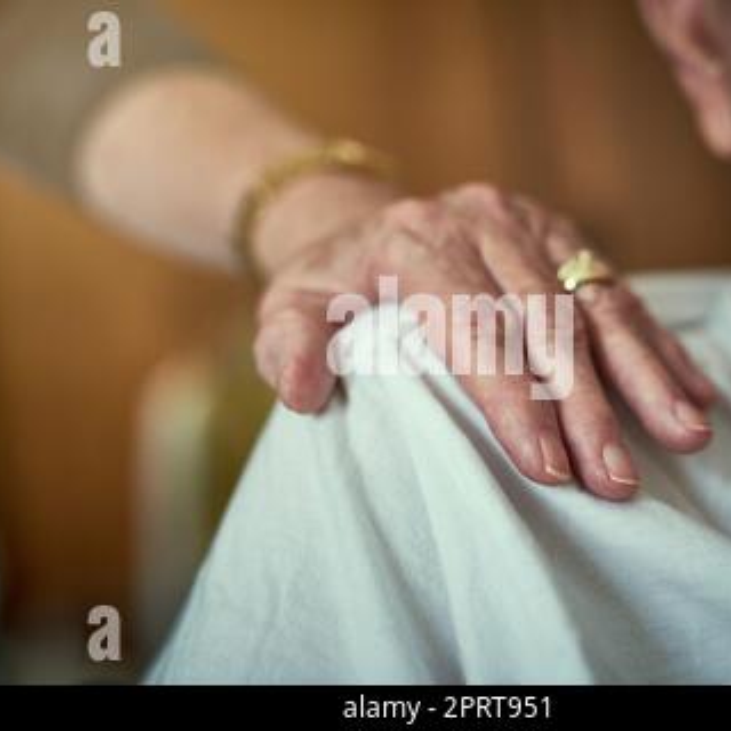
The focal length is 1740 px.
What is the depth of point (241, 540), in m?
0.519
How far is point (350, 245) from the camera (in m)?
0.578
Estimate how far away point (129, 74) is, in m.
0.752
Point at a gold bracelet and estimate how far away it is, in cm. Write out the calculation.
Location: (293, 172)
Edge pixels: (234, 234), (364, 145)
Apparent size = sqrt((364 - 234)^2 + (234 - 145)^2) = 158 px
Actual size: about 6.2 cm
Depth = focal length * actual size / apparent size = 1740 * 6.2 / 158 = 68.3 cm
